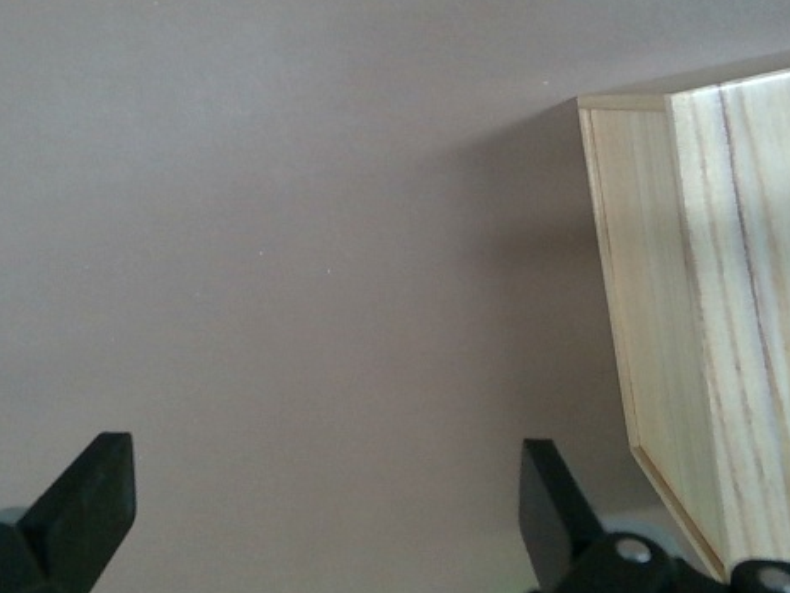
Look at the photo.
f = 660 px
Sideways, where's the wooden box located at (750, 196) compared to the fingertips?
right: 23 cm
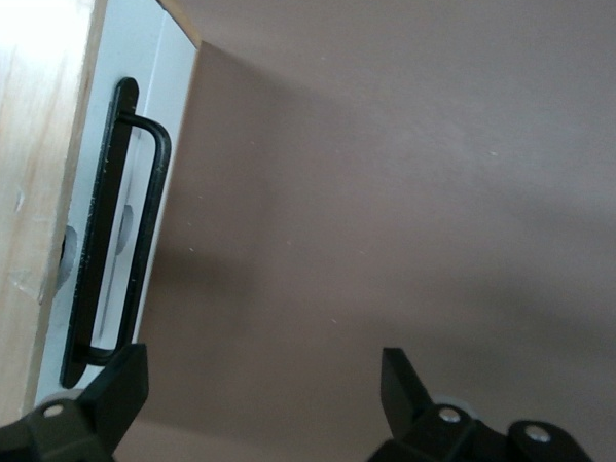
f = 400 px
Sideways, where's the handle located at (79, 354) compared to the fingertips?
left: 12 cm
